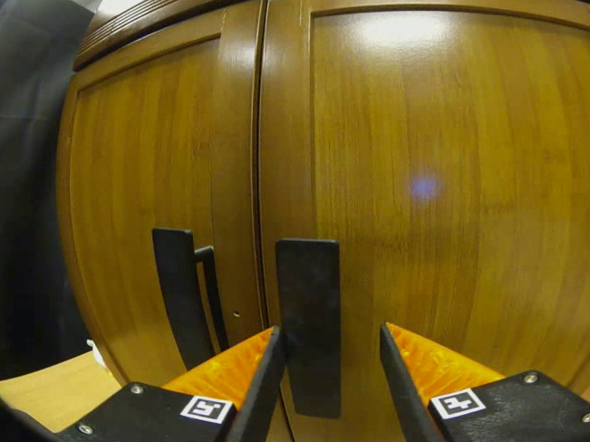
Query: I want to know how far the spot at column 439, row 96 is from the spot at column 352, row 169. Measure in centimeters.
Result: Approx. 7 cm.
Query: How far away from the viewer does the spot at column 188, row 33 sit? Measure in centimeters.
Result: Approx. 19 cm.
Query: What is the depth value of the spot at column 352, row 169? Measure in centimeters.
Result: Approx. 16 cm.
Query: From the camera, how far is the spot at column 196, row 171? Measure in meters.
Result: Approx. 0.20 m.
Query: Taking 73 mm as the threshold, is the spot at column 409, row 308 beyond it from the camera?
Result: Yep.
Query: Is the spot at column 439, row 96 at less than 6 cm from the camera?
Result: Nope.
